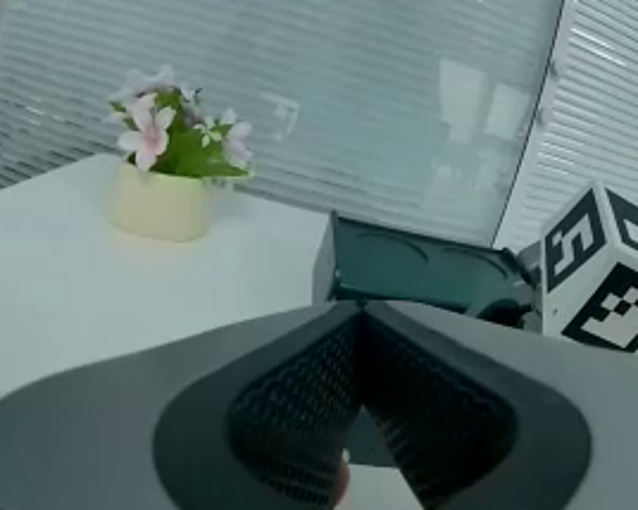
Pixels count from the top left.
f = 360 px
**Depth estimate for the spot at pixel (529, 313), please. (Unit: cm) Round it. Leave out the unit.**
25

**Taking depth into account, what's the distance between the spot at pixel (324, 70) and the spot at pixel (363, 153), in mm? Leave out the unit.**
166

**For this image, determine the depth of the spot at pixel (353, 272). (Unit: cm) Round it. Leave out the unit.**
35

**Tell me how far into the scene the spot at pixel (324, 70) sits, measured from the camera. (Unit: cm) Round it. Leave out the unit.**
56

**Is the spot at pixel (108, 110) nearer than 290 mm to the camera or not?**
Nope

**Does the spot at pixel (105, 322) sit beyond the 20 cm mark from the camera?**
Yep

